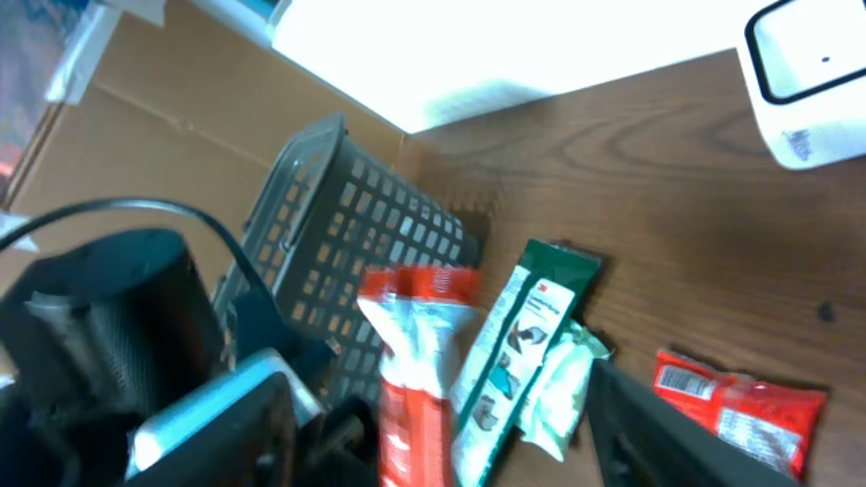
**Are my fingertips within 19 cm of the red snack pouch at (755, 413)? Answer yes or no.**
no

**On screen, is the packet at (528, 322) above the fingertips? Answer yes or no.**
yes

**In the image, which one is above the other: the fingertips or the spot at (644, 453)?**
the fingertips

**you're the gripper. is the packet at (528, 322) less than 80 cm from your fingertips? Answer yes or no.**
yes

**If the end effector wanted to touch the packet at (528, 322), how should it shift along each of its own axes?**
right by 10.7 cm, down by 21.2 cm, forward by 33.4 cm

